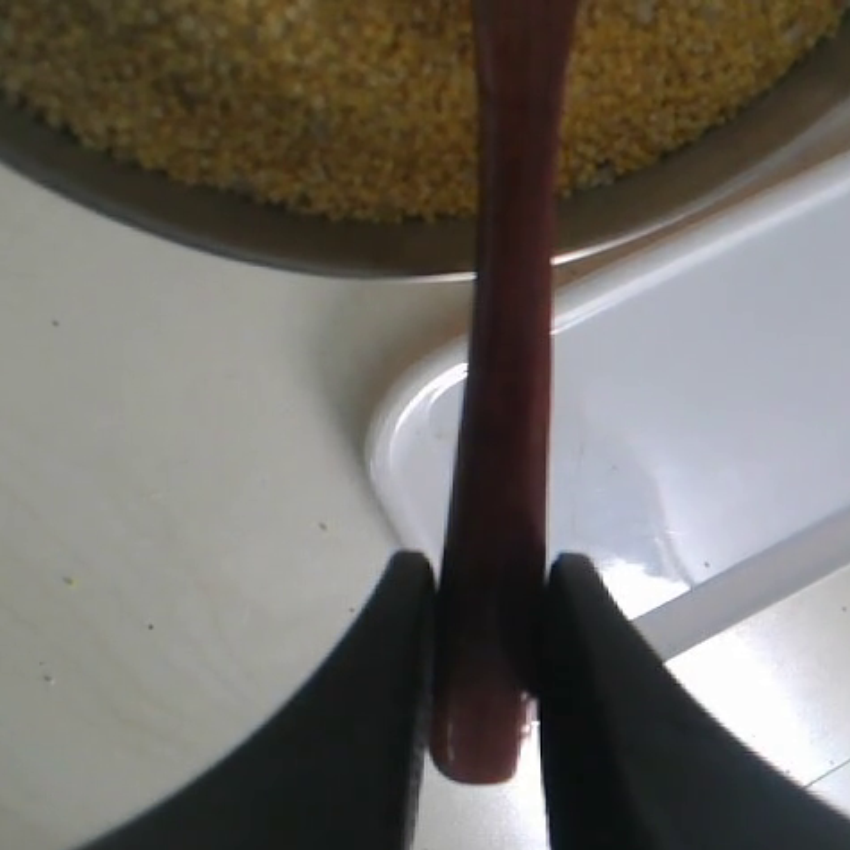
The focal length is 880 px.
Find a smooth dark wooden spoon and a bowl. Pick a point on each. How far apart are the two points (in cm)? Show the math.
Smooth dark wooden spoon: at (523, 36), depth: about 10.3 cm
Bowl: at (217, 222), depth: about 10.3 cm
Difference in the image plane: about 4.2 cm
Depth difference = 10.3 - 10.3 = 0.0 cm
Total distance = sqrt(difference in the image plane^2 + depth difference^2) = sqrt(4.2^2 + 0.0^2) = 4.2 cm
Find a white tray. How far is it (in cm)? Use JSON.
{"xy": [809, 374], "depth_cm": 28.2}
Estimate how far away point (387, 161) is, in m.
0.114
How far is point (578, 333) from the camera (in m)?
0.230
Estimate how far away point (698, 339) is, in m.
0.250
